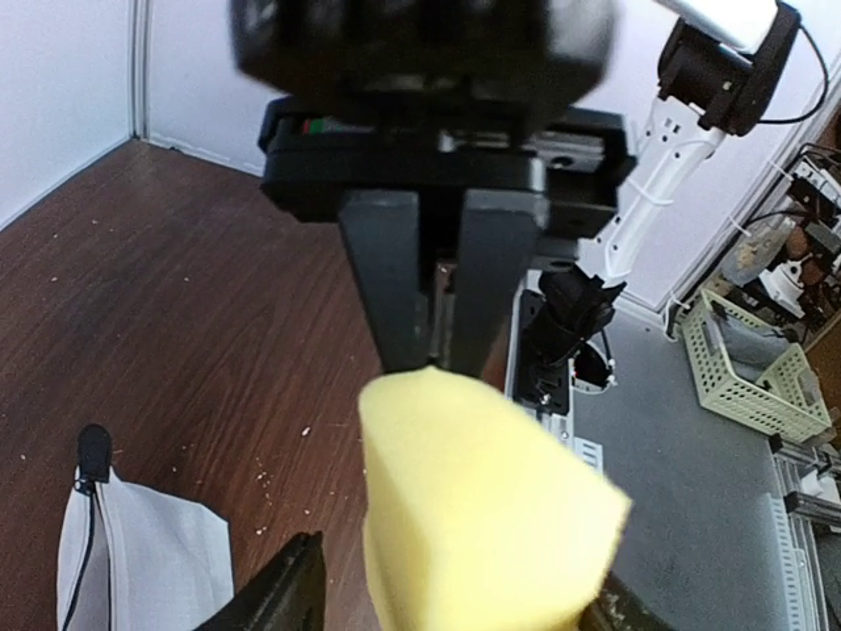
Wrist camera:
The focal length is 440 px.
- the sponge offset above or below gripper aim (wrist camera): up: 35 mm
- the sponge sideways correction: right: 8 mm
